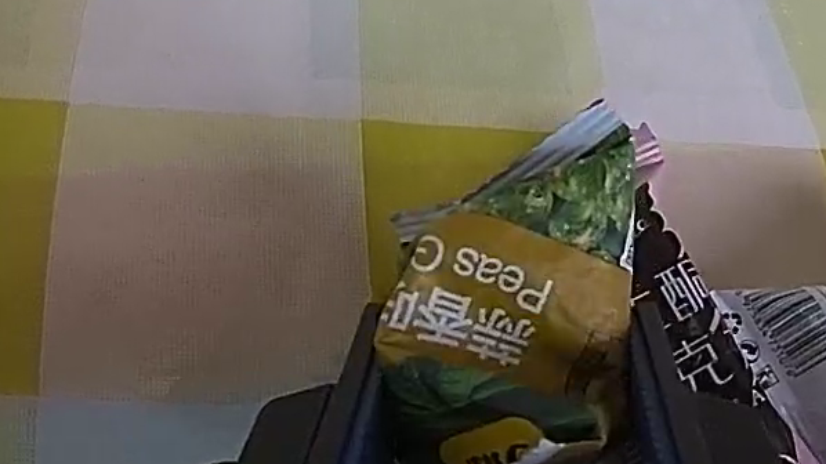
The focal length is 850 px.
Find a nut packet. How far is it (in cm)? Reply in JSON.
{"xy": [504, 315], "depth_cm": 10.5}
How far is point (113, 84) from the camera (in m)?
0.15
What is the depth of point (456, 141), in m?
0.17
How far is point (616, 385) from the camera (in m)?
0.11
